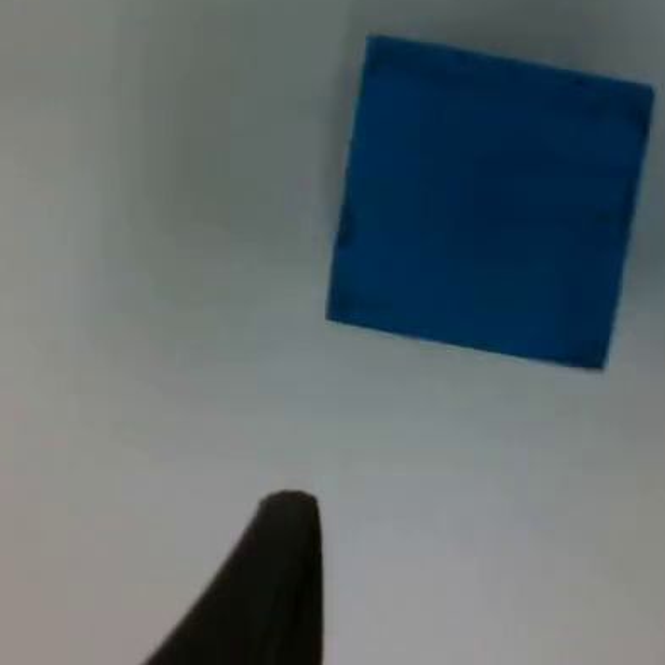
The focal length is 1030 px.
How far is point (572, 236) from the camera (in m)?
0.18
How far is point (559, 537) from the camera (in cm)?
23.1
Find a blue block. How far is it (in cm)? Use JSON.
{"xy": [494, 166], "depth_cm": 17.6}
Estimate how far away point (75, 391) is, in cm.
23.0
